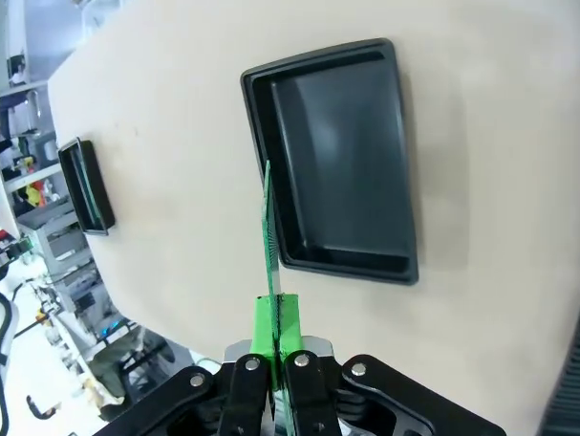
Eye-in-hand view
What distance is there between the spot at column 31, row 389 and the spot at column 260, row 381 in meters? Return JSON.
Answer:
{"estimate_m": 2.536}
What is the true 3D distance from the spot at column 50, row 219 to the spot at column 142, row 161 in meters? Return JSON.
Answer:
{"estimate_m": 1.971}
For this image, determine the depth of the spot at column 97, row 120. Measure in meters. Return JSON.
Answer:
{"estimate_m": 0.509}
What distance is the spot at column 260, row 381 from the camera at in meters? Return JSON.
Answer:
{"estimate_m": 0.092}
